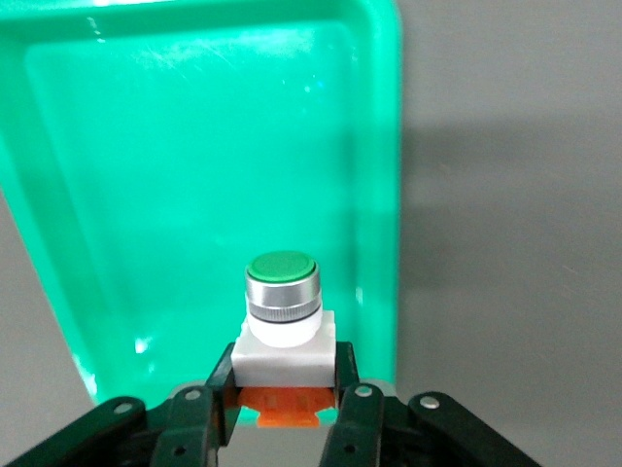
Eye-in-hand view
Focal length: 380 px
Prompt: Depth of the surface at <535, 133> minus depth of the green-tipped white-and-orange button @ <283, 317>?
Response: Close to 109 mm.

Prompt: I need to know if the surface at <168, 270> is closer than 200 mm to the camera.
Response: no

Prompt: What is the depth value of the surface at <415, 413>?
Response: Approximately 106 mm.

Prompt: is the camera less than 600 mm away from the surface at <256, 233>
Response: yes

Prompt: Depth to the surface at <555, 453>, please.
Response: 356 mm.

